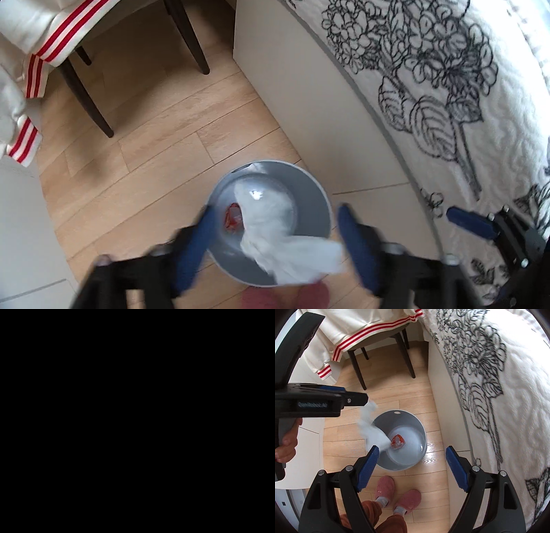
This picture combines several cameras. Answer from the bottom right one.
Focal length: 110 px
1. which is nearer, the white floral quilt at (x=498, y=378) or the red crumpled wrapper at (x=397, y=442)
Pretty sure it's the white floral quilt.
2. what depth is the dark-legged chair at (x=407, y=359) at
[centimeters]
I'd say 60.3cm.
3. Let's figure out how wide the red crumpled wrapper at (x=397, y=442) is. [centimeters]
Maybe 8.4cm.
